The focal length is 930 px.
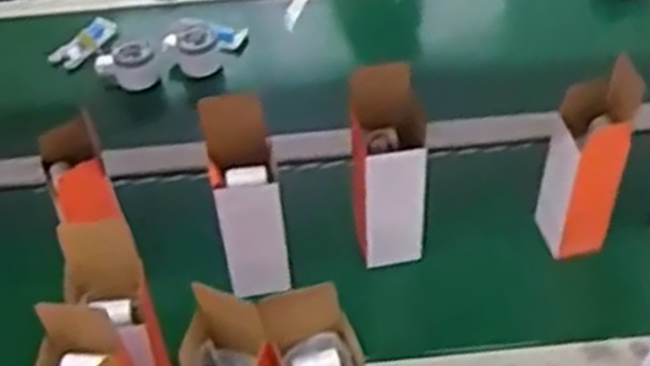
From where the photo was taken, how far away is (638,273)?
3.807 ft

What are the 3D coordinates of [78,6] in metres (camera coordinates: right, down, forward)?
(-0.378, -0.272, 1.433)

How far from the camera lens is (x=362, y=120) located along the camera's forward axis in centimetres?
95.6

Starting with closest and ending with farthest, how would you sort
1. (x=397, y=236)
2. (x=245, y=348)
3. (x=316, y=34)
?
(x=245, y=348), (x=397, y=236), (x=316, y=34)

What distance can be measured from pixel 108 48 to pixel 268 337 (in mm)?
664

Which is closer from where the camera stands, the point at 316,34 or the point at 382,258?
the point at 382,258

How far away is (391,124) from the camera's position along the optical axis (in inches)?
37.63

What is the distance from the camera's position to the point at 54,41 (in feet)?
4.56

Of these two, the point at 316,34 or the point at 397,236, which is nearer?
the point at 397,236

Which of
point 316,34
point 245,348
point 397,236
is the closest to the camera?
point 245,348

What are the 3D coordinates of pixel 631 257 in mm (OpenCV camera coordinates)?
(383, 93, 1169)

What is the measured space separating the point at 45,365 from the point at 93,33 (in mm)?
697

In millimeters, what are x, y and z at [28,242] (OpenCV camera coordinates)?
(-377, 76, 1200)

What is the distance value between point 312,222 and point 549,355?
0.40 metres

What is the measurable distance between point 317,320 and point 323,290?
1.17 inches

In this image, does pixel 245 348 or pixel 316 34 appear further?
pixel 316 34

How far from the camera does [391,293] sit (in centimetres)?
129.3

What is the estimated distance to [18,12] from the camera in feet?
4.72

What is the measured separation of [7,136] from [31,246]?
21.9cm

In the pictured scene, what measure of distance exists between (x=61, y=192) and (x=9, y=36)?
58.9cm

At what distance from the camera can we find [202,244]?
3.906ft

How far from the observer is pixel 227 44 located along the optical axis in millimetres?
1338

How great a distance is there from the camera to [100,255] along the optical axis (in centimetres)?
80.9
